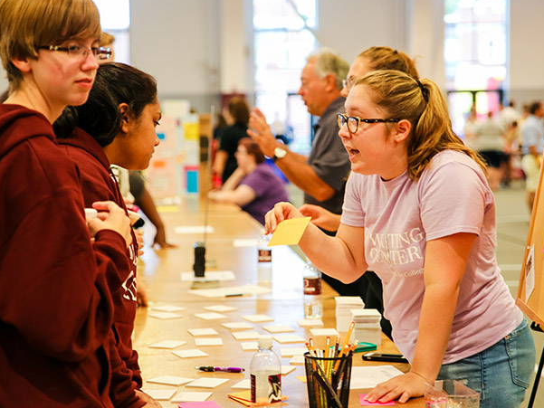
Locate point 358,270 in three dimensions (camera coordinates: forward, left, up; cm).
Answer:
(222, -27, -21)

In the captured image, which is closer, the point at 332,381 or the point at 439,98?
the point at 332,381

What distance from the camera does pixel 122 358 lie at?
5.11 ft

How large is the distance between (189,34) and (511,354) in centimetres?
1672

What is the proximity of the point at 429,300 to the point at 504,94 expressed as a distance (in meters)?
18.1

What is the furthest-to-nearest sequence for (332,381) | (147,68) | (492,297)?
(147,68) → (492,297) → (332,381)

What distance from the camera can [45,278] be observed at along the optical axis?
3.68 feet

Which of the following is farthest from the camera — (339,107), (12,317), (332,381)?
(339,107)

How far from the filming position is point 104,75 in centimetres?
176

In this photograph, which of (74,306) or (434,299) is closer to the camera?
(74,306)

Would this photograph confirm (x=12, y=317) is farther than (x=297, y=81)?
No

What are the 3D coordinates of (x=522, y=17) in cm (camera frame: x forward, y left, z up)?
(1860, -645, 480)

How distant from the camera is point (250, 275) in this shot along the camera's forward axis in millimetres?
3571

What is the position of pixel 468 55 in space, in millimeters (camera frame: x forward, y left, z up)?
(18623, -5060, 3824)

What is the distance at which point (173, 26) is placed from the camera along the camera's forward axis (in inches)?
699

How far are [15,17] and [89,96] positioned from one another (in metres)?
0.45

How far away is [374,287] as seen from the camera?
301cm

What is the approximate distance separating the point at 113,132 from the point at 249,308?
4.41ft

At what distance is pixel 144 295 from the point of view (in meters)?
2.91

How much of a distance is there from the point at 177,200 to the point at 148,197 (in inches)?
110

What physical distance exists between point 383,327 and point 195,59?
15777 mm

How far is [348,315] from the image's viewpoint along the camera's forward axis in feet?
7.92

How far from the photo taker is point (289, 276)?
352 centimetres
